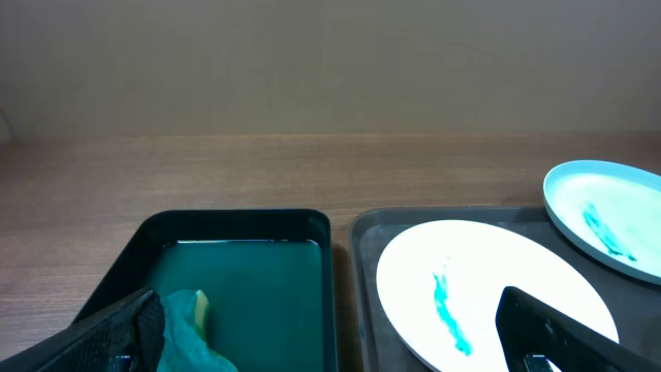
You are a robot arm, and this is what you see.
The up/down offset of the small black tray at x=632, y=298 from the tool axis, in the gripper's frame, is 6.0 inches down.
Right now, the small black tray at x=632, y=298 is 13.9 inches from the gripper tips.
